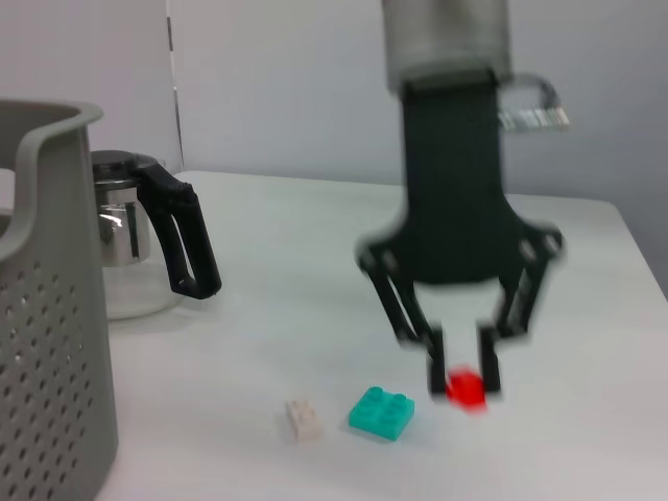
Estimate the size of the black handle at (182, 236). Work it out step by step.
True span: about 10.7 cm
Endpoints: (155, 163), (205, 297)
Span in the image = sqrt((205 - 155)^2 + (297 - 163)^2) = 143 px
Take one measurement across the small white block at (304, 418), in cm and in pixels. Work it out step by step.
True span: about 1.5 cm
Endpoints: (292, 423), (316, 414)
Span in the image = sqrt((316 - 292)^2 + (423 - 414)^2) = 26 px
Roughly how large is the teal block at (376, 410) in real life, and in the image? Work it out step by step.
True span: about 3.2 cm
Endpoints: (357, 404), (408, 421)
Span in the image = sqrt((408 - 357)^2 + (421 - 404)^2) = 54 px
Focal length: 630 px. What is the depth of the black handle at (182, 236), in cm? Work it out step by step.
Distance from the camera = focal length * true span / span in the image = 630 * 10.7 / 143 = 47.1 cm
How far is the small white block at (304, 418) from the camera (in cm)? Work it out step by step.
Distance from the camera = focal length * true span / span in the image = 630 * 1.5 / 26 = 36.3 cm
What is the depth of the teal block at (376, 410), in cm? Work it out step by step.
Distance from the camera = focal length * true span / span in the image = 630 * 3.2 / 54 = 37.3 cm
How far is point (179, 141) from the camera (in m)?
0.889
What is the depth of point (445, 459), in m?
0.356
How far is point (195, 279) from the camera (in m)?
0.482
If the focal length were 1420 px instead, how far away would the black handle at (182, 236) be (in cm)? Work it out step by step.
Distance from the camera = focal length * true span / span in the image = 1420 * 10.7 / 143 = 106.3 cm
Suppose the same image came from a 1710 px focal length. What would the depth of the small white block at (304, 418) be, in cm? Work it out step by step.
Distance from the camera = focal length * true span / span in the image = 1710 * 1.5 / 26 = 98.7 cm
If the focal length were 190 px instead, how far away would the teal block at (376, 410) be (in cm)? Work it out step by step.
Distance from the camera = focal length * true span / span in the image = 190 * 3.2 / 54 = 11.3 cm
